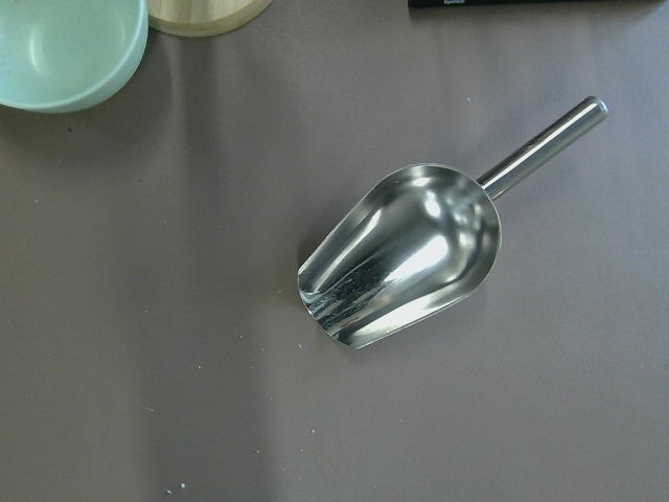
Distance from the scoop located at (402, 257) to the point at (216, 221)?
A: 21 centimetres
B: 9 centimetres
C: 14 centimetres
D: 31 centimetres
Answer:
C
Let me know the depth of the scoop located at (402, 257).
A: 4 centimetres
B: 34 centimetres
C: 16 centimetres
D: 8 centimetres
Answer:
B
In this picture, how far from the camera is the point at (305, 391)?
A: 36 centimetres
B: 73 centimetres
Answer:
A
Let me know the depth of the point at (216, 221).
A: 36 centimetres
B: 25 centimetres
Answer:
A
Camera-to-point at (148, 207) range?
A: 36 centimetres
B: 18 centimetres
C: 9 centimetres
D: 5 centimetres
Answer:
A
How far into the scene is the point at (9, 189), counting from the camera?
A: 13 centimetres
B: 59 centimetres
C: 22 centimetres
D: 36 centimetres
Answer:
D
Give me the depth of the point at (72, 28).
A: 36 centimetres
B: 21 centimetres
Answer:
A
